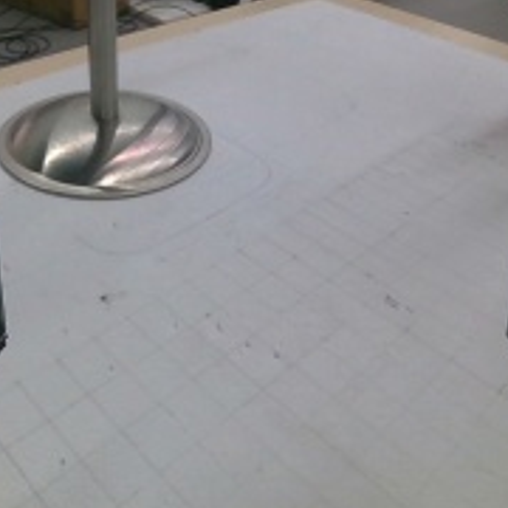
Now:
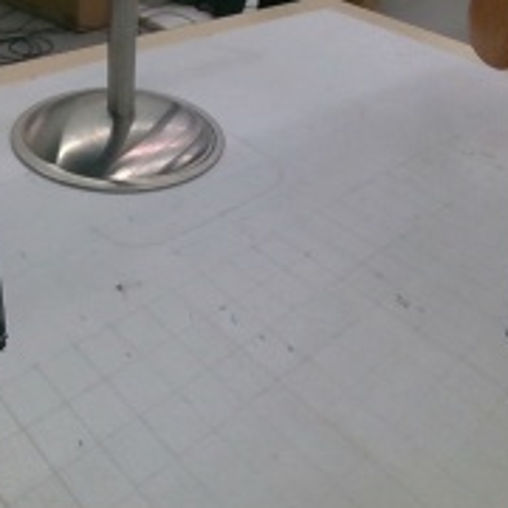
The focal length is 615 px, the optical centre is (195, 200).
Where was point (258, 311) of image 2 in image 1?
[244, 318]
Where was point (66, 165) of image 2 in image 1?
[51, 173]
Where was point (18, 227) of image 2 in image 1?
[1, 239]
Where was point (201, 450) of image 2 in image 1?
[185, 464]
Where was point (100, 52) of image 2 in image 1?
[85, 53]
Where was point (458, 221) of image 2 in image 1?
[449, 215]
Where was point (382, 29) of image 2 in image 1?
[373, 18]
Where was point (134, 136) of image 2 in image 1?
[120, 141]
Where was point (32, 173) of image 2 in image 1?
[16, 183]
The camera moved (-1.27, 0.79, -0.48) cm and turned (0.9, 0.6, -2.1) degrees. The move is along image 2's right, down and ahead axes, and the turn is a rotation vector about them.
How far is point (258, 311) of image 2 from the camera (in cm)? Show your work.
In image 1: (244, 318)
Lens distortion: small
Corrected for the turn = (244, 318) rotated by (-0.9, -0.6, 2.1) degrees = (233, 330)
Parallax in x = 233 - 258 = -25 px
Pixels from centre = 233 - 195 = 38 px
Depth = (focal length * move right - pixels from centre * move ahead) / parallax = (615 * (-1.27) - 38 * (-0.48)) / (-25) = (-781.05 - (-18.24)) / (-25) = -762.81 / (-25) = 30.5 cm
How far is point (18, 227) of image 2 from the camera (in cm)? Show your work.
In image 1: (1, 239)
Lens distortion: small
Corrected for the turn = (1, 239) rotated by (-0.9, -0.6, 2.1) degrees = (-8, 242)
Parallax in x = -8 - 18 = -26 px
Pixels from centre = -8 - 195 = -203 px
Depth = (focal length * move right - pixels from centre * move ahead) / parallax = (615 * (-1.27) - (-203) * (-0.48)) / (-26) = (-781.05 - 97.44) / (-26) = -878.49 / (-26) = 33.8 cm
